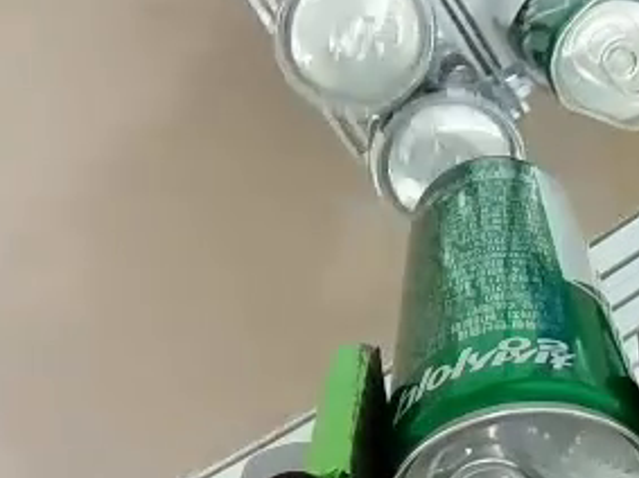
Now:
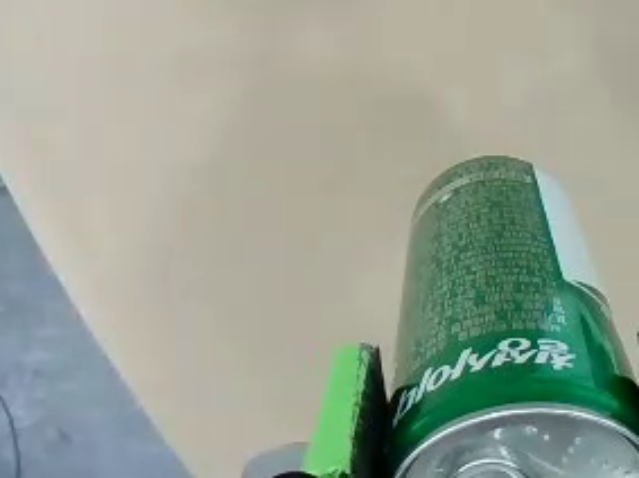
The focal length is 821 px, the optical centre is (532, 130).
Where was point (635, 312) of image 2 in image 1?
[217, 374]
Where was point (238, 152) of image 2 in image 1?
out of view
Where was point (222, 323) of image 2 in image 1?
out of view
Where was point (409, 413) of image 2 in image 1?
on the gripper
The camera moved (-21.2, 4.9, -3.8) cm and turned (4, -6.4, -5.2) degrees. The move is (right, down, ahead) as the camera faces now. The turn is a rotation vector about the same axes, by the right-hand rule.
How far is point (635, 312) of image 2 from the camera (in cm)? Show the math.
Match in image 1: (217, 374)
Lens distortion: too large to triangulate
Estimated depth ≈ 49.0 cm
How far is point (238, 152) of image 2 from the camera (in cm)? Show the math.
Match in image 1: out of view, so can't triangulate
Estimated depth ≈ 45.5 cm
